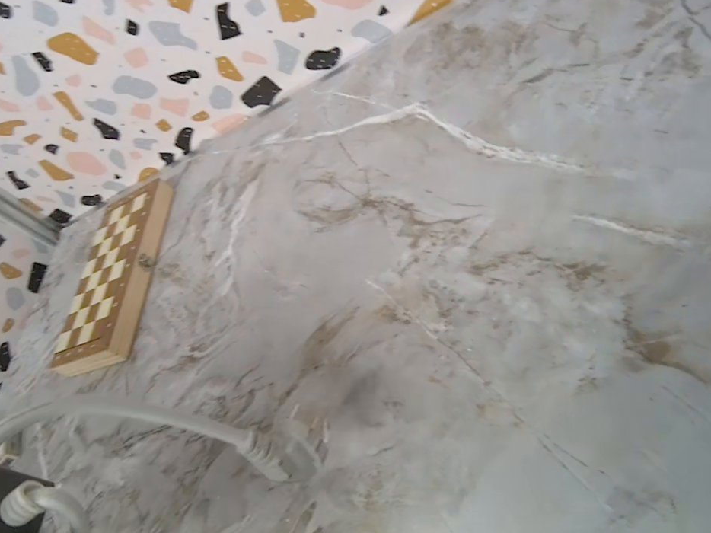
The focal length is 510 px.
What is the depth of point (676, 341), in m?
0.271
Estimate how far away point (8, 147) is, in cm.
80.5
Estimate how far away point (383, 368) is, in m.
0.373
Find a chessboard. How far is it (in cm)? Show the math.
Location: (94, 344)
Endpoints: (85, 372), (150, 180)
Apparent size = sqrt((150 - 85)^2 + (372 - 180)^2) = 203 px
Physical size: about 25.1 cm
Distance from the camera = focal length * physical size / apparent size = 510 * 25.1 / 203 = 63.1 cm
